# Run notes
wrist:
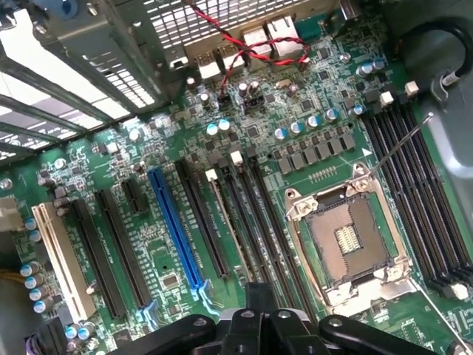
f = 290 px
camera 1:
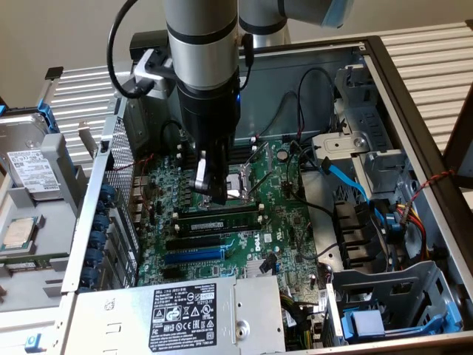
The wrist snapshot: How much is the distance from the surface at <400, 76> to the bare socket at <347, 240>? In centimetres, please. 13.4
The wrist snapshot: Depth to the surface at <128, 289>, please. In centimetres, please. 21.4
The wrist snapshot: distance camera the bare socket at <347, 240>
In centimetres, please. 22.0
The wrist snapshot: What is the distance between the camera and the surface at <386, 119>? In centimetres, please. 21.7
